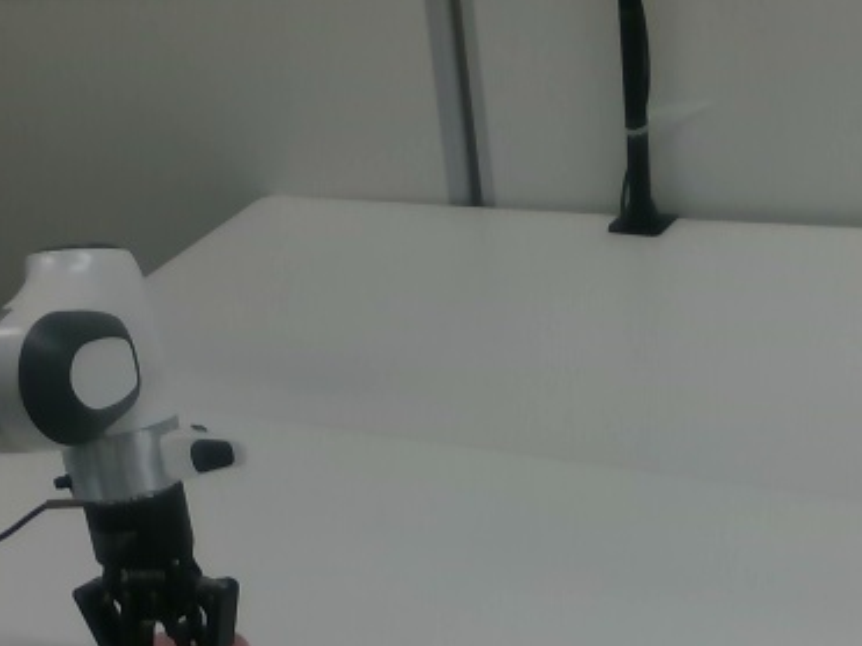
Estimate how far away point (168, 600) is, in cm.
106.3
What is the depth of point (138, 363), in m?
1.002
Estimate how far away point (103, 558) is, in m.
1.045
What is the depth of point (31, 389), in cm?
90.2
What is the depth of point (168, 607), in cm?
106.1
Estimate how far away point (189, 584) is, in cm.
105.4
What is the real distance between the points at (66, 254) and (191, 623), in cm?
29.1
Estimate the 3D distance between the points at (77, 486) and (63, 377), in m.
0.135
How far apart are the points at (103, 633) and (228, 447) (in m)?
0.186
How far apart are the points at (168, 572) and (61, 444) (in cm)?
15.8
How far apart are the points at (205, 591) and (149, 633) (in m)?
0.083
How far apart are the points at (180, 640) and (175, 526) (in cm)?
8.9
